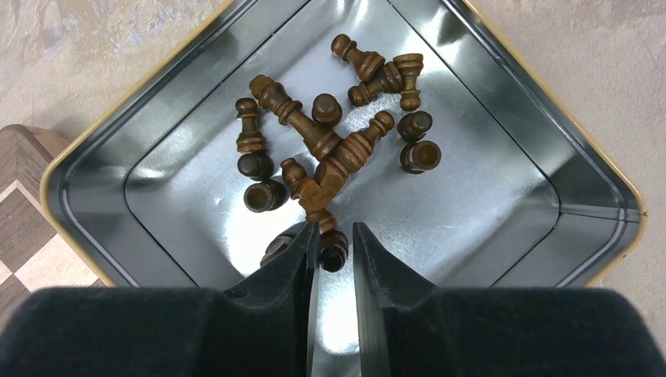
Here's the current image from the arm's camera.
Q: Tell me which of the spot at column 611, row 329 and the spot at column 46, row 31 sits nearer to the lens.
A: the spot at column 611, row 329
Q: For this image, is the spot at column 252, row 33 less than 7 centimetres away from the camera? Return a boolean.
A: false
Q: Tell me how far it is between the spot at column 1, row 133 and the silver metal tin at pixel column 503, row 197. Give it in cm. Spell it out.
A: twenty-six centimetres
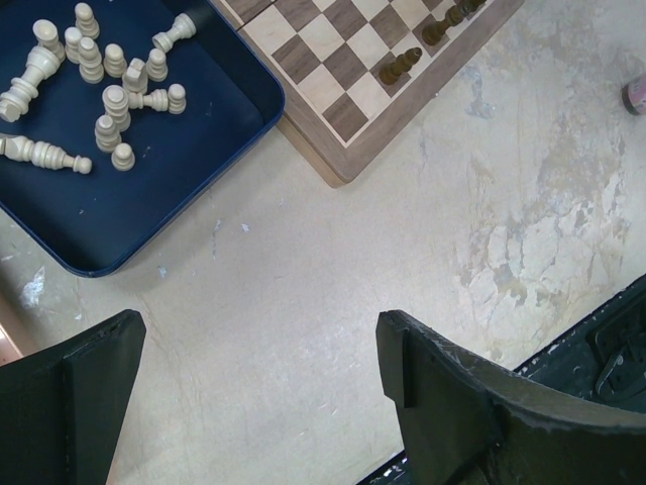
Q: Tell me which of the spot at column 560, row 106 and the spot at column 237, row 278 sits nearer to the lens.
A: the spot at column 237, row 278
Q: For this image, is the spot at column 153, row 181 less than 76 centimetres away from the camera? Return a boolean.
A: true
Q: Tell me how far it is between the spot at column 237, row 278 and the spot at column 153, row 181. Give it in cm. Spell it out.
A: ten centimetres
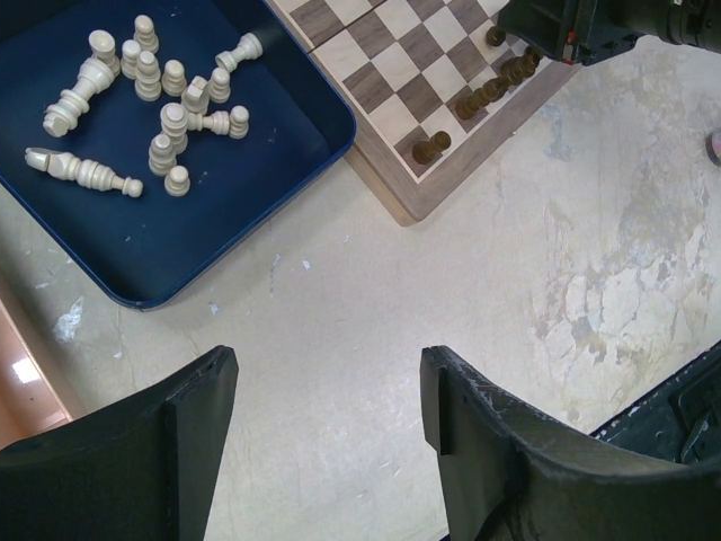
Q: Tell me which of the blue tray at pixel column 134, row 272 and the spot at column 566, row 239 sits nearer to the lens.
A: the blue tray at pixel column 134, row 272
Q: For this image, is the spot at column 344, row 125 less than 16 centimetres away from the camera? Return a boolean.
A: false
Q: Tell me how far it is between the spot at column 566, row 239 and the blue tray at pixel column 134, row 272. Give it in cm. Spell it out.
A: thirty-six centimetres
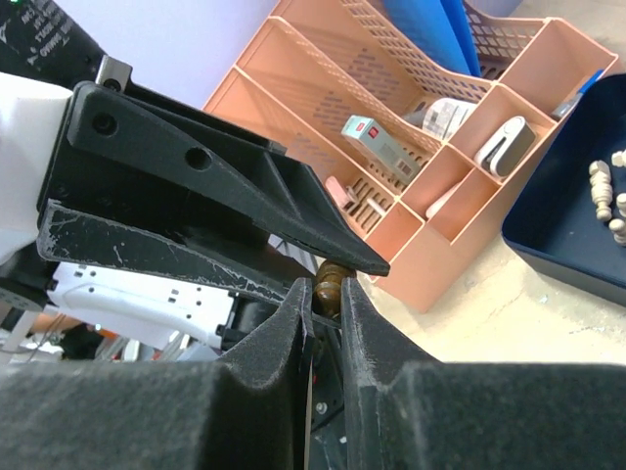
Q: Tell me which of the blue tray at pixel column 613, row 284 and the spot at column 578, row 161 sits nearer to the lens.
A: the blue tray at pixel column 613, row 284
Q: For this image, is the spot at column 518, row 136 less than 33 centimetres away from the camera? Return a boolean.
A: false
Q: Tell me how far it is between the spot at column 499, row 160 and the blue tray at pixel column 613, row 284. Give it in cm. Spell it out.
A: nineteen centimetres
